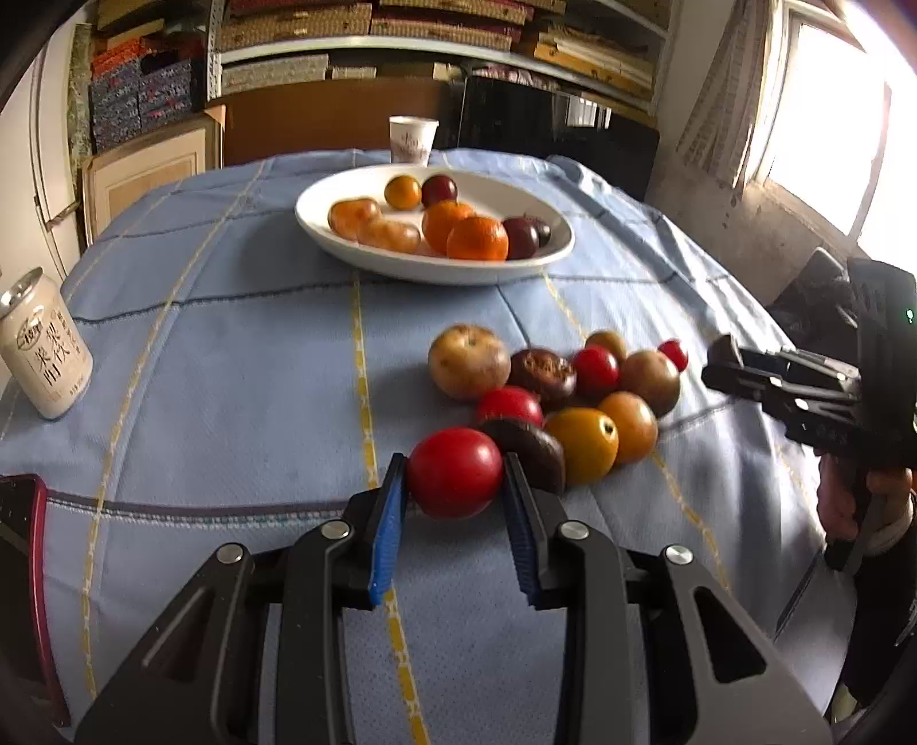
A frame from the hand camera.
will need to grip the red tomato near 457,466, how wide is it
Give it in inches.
1.2 inches
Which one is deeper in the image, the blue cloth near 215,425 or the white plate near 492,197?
the white plate
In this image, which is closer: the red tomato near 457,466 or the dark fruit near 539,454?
the red tomato
